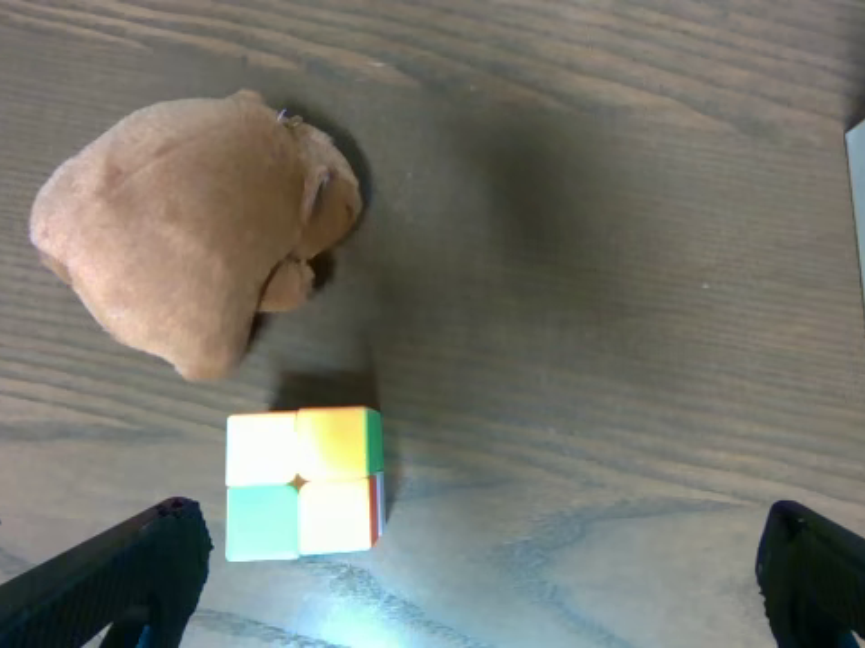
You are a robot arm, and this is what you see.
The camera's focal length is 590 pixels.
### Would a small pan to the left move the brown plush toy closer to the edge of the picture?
No.

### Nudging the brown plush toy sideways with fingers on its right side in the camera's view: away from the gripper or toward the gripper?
Away from the gripper.

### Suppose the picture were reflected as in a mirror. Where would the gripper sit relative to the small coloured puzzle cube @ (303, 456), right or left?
Left.

